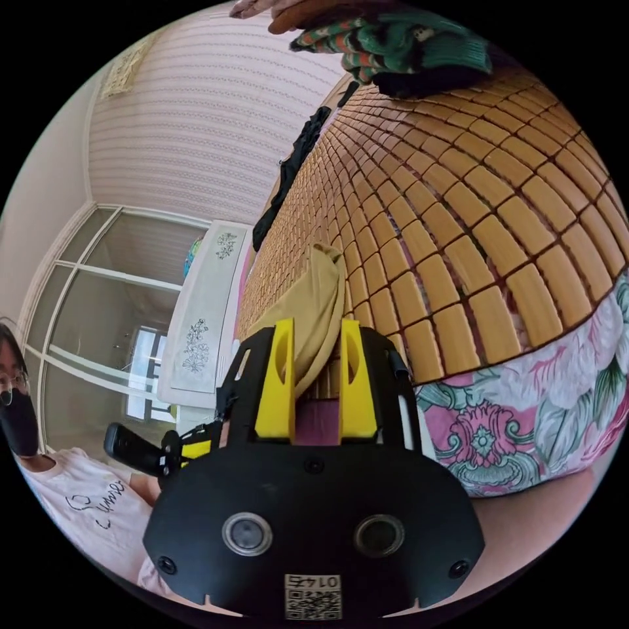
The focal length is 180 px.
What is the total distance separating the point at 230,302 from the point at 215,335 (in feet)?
1.065

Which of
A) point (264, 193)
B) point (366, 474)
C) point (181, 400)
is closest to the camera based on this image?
point (366, 474)

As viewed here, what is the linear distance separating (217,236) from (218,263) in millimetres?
373

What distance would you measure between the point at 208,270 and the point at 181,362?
843mm

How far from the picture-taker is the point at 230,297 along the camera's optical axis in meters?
1.506

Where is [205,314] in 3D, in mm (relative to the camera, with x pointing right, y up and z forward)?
(-898, 49, 1364)

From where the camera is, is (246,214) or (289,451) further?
(246,214)

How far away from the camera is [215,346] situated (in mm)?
1315

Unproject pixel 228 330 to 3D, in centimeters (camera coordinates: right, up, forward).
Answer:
(-69.3, -8.5, 140.2)

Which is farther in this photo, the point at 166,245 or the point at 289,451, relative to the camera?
the point at 166,245

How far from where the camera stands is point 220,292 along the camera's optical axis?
1.481 m

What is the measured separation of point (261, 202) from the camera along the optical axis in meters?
1.657

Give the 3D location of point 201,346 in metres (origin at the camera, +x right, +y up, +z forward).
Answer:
(-0.878, -0.204, 1.268)

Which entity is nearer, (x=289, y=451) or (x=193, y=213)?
(x=289, y=451)

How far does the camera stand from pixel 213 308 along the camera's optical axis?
141.1cm

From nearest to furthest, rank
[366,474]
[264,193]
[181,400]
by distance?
[366,474], [181,400], [264,193]

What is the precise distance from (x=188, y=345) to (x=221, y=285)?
0.596 meters

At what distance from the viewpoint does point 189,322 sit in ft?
4.222

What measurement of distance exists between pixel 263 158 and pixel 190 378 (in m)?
1.955

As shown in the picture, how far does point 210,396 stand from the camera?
1.168 meters

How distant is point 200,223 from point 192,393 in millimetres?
1793

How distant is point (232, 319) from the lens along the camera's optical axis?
1447 millimetres

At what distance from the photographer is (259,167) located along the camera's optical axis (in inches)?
51.78
